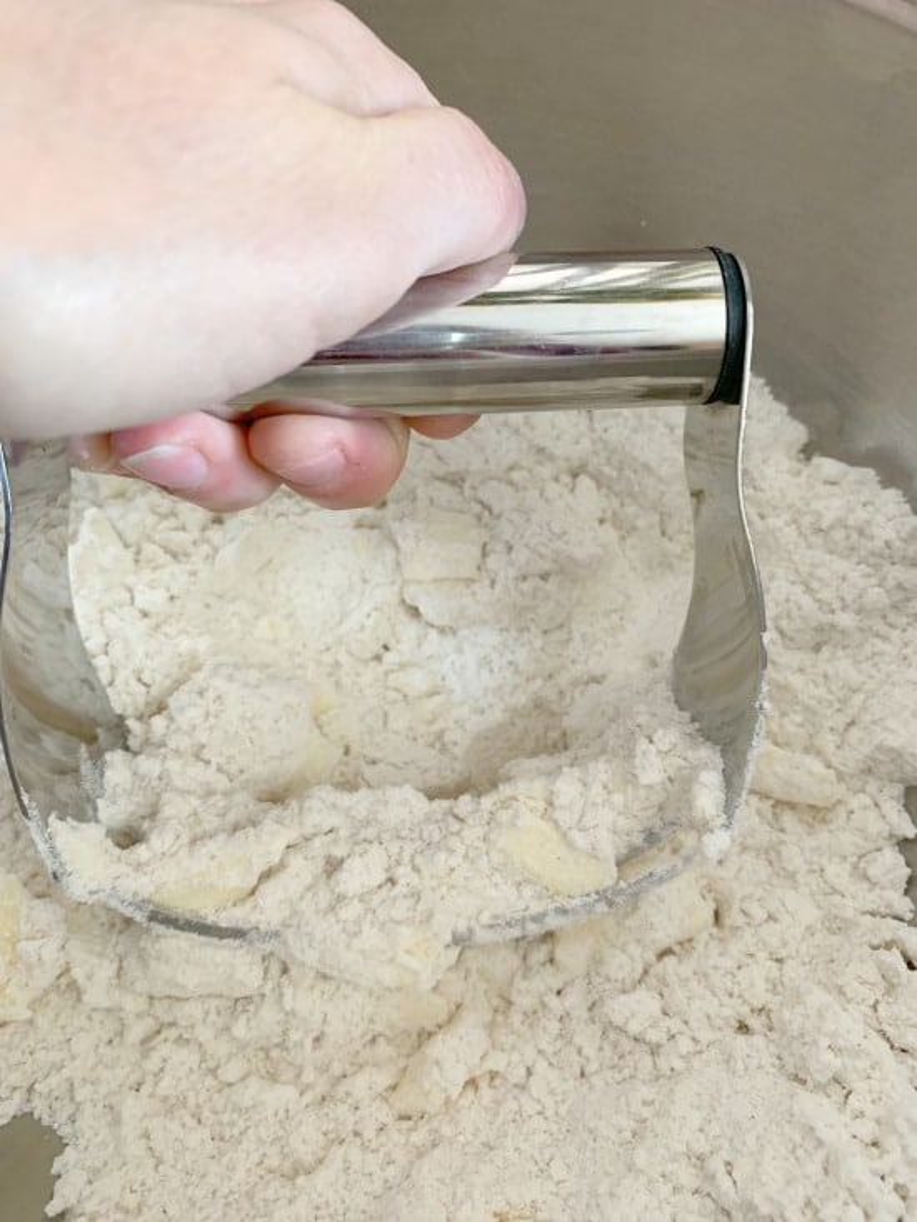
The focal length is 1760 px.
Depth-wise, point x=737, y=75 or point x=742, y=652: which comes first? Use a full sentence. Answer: In the depth comparison of point x=737, y=75 and point x=742, y=652, the closer one is point x=742, y=652.
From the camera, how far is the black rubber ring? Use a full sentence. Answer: The camera sees the black rubber ring at a depth of 0.310 m.
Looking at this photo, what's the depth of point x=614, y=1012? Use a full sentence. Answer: The distance between the lens and point x=614, y=1012 is 0.343 m.
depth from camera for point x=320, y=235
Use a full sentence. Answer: Measured from the camera, point x=320, y=235 is 0.275 m away.
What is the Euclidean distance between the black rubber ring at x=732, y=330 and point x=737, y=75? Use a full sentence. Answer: The distance of the black rubber ring at x=732, y=330 from point x=737, y=75 is about 0.149 m.
